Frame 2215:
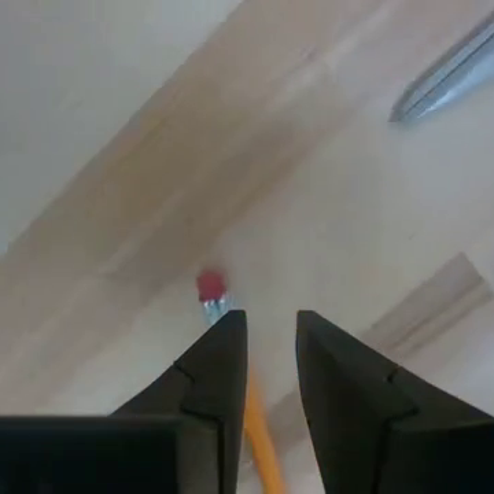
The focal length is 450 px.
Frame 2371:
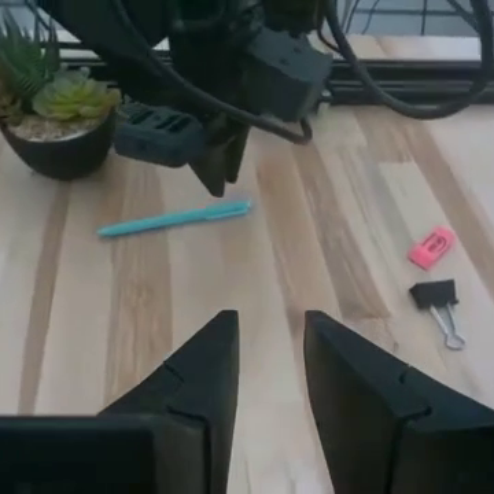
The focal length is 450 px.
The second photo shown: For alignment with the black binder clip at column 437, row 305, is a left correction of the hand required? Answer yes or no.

No.

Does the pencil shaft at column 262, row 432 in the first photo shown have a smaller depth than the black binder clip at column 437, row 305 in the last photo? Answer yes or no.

Yes.

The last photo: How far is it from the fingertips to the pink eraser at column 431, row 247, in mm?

328 mm.

